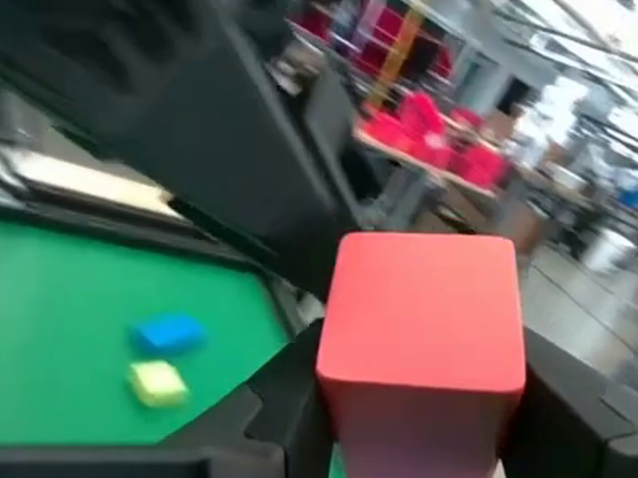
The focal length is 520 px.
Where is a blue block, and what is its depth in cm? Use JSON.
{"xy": [171, 333], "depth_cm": 46.4}
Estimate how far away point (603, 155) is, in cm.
471.6
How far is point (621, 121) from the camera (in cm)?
468.5
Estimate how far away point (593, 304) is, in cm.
442.8
